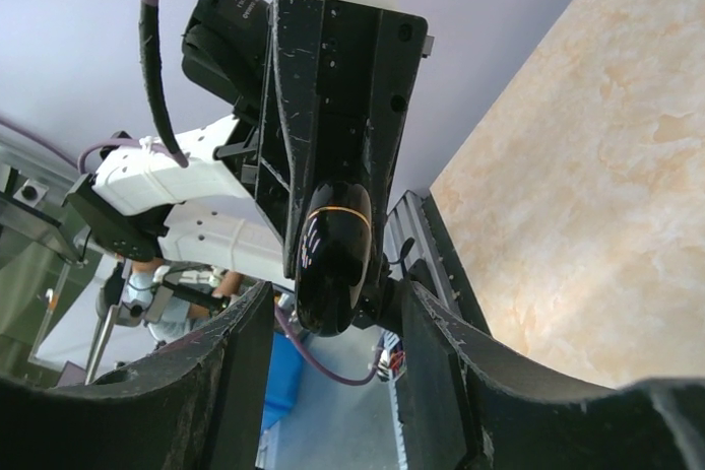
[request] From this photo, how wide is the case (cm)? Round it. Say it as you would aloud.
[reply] two centimetres
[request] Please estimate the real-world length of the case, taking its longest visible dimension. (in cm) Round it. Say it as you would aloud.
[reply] five centimetres
